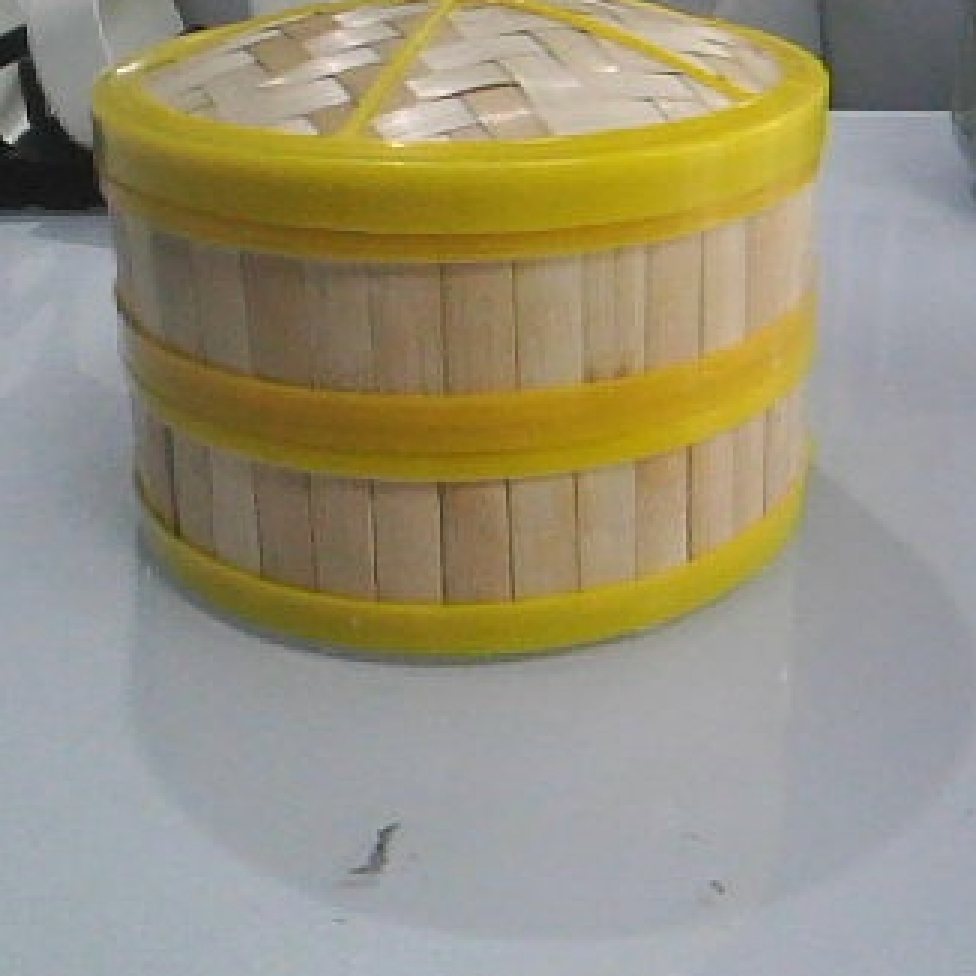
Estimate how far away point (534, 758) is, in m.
0.37
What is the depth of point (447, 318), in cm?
36.5
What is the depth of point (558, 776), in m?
0.36
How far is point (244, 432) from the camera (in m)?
0.39
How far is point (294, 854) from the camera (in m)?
0.34
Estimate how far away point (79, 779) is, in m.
0.36
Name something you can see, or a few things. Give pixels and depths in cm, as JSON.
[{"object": "woven bamboo steamer lid", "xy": [459, 106], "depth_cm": 37.8}]
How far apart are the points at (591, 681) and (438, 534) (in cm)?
5.9
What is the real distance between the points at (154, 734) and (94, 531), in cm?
11.3
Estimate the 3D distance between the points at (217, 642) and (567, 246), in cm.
15.4
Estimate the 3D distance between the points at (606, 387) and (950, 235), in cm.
40.9
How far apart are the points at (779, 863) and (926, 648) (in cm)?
9.9
